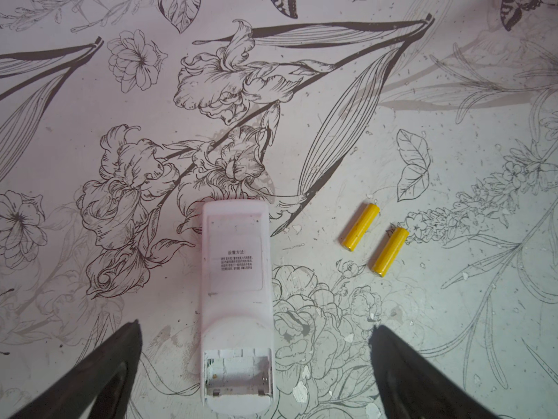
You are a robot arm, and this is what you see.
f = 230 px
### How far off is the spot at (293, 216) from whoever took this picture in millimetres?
212 millimetres

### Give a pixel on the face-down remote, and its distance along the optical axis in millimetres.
(236, 290), 182 millimetres

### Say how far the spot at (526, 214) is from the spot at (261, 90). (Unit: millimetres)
264 millimetres

